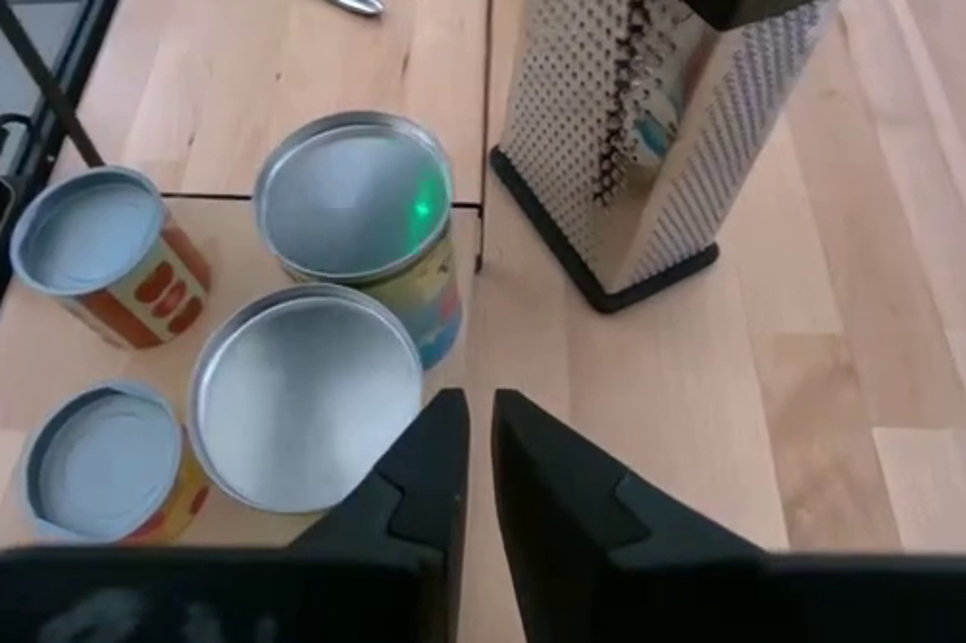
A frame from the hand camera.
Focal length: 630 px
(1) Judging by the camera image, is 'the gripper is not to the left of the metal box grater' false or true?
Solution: false
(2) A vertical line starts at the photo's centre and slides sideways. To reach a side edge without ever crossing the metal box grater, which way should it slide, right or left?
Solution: left
